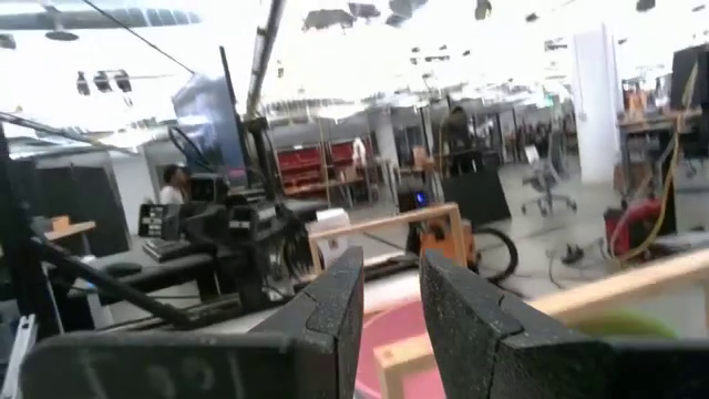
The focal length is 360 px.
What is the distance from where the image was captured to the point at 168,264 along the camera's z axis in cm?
111.6

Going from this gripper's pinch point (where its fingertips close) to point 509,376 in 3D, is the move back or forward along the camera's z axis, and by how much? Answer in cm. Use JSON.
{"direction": "back", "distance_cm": 5.4}

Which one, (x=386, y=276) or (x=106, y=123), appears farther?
(x=106, y=123)

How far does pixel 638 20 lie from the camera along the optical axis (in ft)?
14.044

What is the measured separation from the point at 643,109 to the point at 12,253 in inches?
224.58

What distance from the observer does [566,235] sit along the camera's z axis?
13.248ft

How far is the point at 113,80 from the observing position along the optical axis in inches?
166.09

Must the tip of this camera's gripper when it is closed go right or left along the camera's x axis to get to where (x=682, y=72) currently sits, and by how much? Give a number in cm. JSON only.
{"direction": "right", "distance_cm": 219.2}

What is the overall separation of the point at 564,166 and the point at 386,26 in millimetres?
3367

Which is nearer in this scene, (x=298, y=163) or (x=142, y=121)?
(x=142, y=121)

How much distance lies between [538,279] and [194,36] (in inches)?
175.42

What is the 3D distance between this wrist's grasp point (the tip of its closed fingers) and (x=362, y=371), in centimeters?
20.5

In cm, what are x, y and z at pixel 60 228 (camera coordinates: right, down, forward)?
(-246.1, 22.0, 291.7)

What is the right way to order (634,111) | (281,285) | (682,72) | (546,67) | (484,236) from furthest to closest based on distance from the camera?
1. (546,67)
2. (634,111)
3. (484,236)
4. (682,72)
5. (281,285)

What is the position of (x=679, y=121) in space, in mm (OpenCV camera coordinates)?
(2224, -561, 2472)

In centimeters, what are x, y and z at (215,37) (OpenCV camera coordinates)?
(-170.5, -194.8, 421.4)

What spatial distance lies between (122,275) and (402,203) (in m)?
4.590

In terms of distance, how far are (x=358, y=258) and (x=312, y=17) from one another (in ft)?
16.413

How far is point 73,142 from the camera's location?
4123 millimetres

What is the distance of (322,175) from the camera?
538.2cm

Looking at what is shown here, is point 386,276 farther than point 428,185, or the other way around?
point 428,185

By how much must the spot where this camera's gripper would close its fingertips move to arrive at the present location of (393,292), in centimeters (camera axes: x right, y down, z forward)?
(6.2, 17.2, 65.1)

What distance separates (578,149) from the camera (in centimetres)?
526.7

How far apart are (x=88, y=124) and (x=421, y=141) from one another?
435.4 cm

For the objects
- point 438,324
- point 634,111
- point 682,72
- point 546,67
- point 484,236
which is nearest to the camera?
point 438,324

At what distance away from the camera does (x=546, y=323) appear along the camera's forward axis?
6.2 centimetres

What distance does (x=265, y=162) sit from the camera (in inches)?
67.59
